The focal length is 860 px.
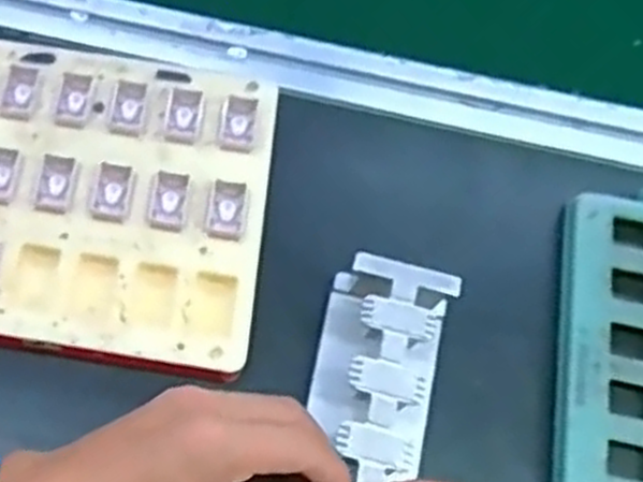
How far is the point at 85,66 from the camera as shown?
48.6 cm

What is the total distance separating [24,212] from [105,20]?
15.4 centimetres

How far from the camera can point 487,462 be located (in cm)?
46.6

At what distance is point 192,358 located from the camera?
43.6 cm

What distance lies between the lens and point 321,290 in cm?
48.0

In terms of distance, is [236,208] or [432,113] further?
[432,113]

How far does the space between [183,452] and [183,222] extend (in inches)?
5.92

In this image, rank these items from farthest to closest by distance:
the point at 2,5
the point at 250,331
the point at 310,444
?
the point at 2,5
the point at 250,331
the point at 310,444

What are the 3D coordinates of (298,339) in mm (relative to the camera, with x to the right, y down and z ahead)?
(-13, 53, 466)

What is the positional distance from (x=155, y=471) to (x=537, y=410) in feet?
0.735

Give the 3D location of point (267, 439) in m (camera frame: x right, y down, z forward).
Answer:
(-0.023, 0.083, 0.361)

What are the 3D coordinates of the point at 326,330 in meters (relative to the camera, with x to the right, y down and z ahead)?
(0.001, 0.048, 0.474)

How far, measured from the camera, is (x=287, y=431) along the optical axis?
372 mm

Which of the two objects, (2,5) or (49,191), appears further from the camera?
(2,5)

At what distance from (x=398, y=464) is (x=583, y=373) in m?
0.123

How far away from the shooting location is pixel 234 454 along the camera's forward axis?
35.3 centimetres

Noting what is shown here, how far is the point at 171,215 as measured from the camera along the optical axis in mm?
467

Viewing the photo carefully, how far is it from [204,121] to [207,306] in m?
0.109

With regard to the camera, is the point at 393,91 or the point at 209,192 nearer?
the point at 209,192

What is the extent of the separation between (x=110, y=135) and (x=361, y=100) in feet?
0.521

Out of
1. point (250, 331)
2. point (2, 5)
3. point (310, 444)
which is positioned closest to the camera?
point (310, 444)

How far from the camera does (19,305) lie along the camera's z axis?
0.428m

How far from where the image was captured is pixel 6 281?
17.05 inches
